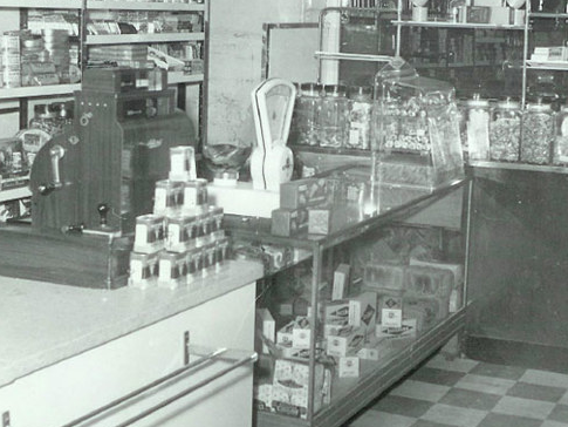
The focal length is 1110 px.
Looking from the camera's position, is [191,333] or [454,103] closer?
[191,333]

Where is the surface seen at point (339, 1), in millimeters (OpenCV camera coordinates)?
(342, -1315, 6847)

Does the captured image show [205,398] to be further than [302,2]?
No

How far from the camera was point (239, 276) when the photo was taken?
11.4 feet

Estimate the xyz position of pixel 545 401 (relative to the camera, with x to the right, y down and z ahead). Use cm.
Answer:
(118, 85, 499)

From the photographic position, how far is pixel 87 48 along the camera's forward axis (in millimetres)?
5631

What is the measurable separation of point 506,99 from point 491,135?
8.8 inches

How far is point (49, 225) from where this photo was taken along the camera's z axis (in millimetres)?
3328

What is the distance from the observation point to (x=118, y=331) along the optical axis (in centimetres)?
286

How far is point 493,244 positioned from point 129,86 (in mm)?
2701

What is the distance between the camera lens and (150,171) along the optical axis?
3.42 meters

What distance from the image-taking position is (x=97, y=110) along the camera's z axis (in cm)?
326

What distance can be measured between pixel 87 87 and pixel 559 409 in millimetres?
2714

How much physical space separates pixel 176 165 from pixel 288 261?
659 mm

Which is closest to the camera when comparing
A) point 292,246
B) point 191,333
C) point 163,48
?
point 191,333

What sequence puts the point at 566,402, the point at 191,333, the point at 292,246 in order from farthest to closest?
the point at 566,402
the point at 292,246
the point at 191,333

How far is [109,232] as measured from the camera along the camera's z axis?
10.6 ft

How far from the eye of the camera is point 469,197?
17.9ft

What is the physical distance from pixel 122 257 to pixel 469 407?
7.41 ft

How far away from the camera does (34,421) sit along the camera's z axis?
8.51 ft

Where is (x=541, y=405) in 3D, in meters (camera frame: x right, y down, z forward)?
(1.16, 0.86, 4.94)

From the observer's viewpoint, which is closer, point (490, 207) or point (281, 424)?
point (281, 424)

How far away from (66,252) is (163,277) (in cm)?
29
